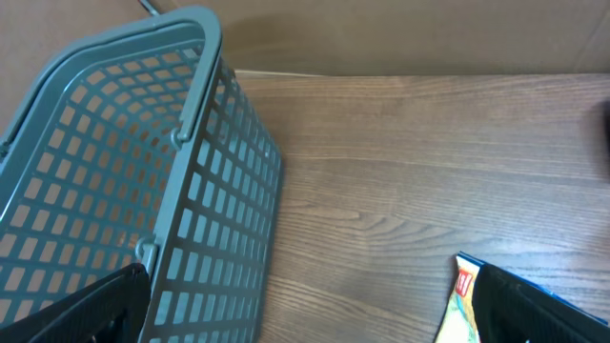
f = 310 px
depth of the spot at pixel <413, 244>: 42.7 centimetres
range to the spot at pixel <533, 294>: 6.9 centimetres
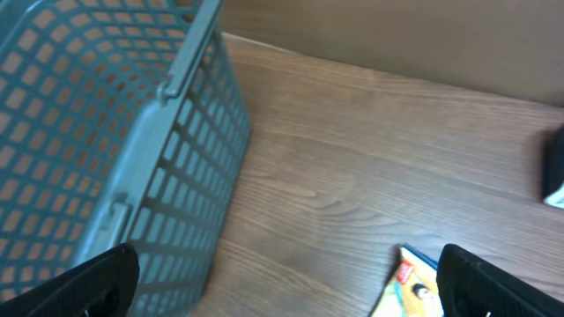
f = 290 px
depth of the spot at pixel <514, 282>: 6.4 centimetres
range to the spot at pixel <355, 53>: 52.8 centimetres
